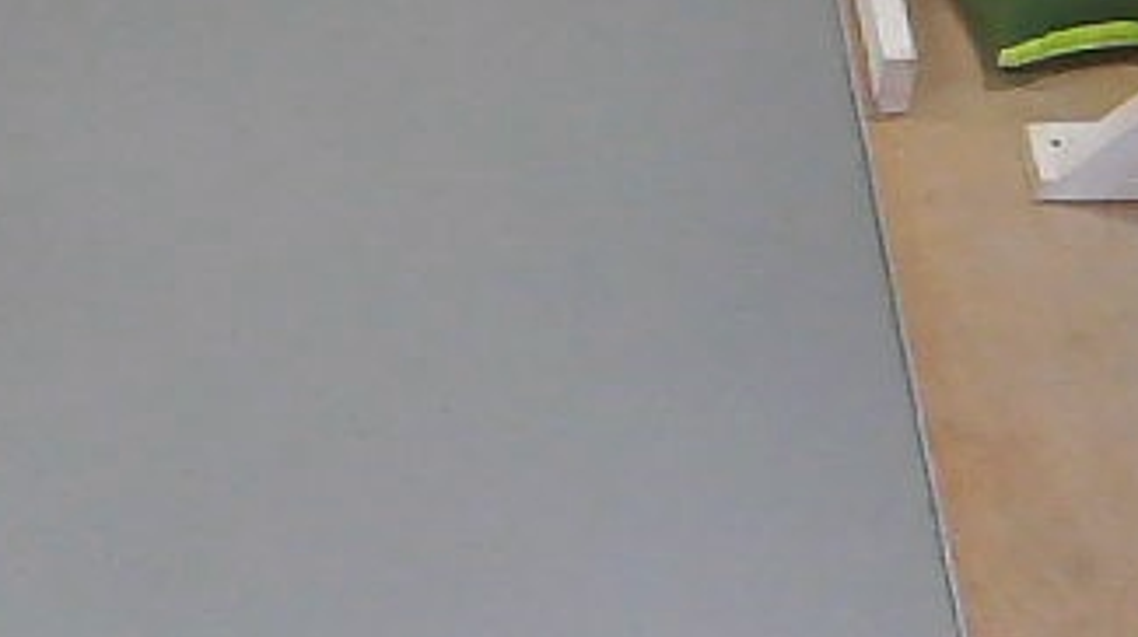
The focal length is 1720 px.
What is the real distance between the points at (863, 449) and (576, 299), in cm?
30.9
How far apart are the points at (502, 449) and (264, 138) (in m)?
0.468
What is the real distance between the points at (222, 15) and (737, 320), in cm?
69.5
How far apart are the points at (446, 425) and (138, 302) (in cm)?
33.6
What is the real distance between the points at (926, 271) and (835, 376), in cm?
14.5
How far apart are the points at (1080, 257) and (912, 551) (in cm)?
37.2
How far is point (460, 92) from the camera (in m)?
1.840
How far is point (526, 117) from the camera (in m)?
1.815
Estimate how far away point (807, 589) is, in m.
1.441
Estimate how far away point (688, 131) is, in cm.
178.9
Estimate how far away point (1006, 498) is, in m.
1.476
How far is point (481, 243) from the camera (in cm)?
170.6
